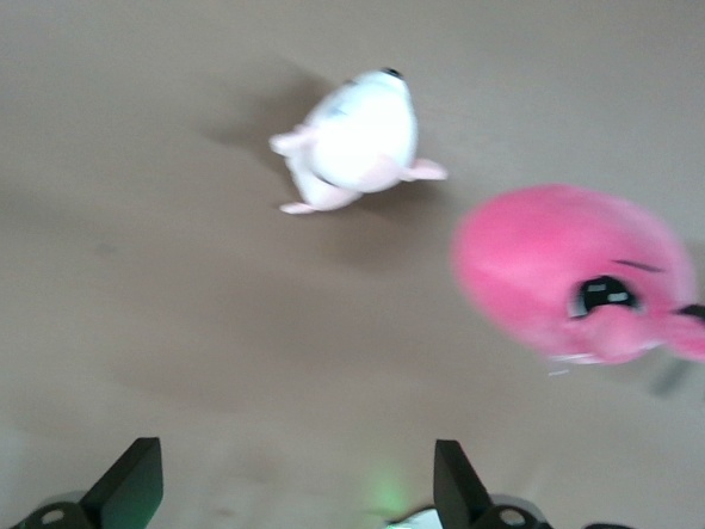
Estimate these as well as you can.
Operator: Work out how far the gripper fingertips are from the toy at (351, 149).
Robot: 30.8 centimeters
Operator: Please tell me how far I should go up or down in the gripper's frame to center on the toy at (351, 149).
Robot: 16.5 centimeters up
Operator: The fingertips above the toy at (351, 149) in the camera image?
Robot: no
